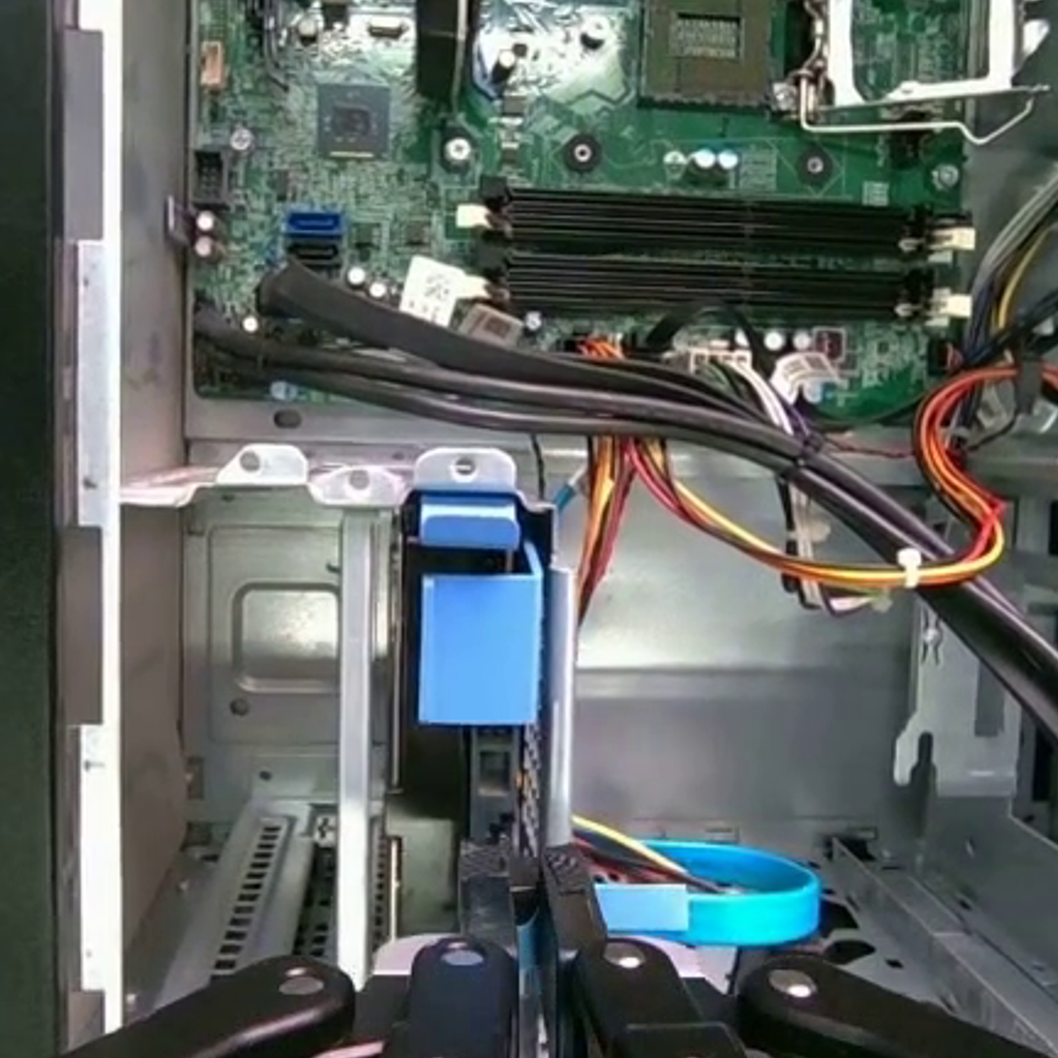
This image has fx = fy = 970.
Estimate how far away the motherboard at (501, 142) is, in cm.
30.5
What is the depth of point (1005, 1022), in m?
0.232
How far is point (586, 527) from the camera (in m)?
0.253
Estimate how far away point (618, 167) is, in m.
0.301
